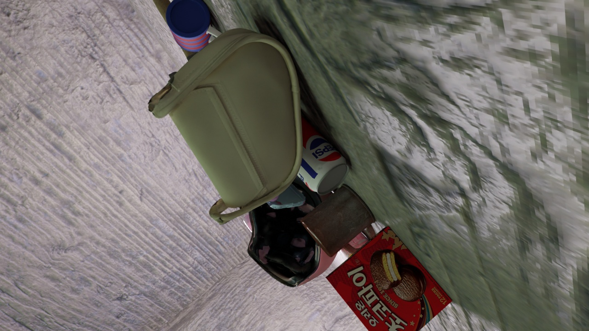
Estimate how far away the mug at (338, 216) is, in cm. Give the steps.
Endpoints: (313, 239), (362, 199)
Physical span: about 11.4 cm
Span in pixels = sqrt((362 - 313)^2 + (239 - 199)^2) = 63 px
Focal length: about 420 px
Distance = focal length * physical span / span in pixels = 420 * 11.4 / 63 = 76.0 cm
